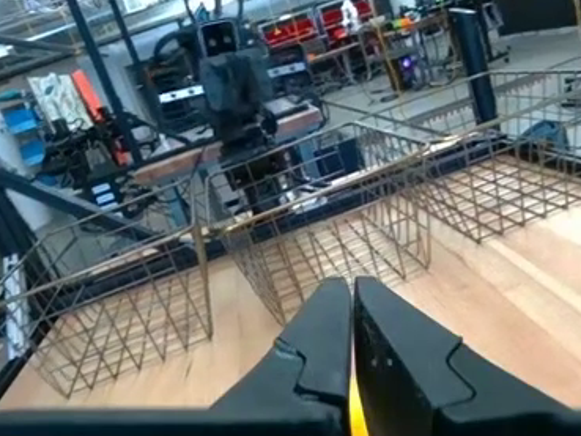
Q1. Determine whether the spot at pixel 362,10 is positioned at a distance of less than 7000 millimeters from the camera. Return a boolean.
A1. true

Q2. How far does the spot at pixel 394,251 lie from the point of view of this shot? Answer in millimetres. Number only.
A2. 581

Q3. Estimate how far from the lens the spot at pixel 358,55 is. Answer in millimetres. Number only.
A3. 4495

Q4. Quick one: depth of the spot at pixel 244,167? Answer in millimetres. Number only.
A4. 709

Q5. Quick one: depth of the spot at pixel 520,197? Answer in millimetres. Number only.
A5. 595

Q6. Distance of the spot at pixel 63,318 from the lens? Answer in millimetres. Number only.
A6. 731

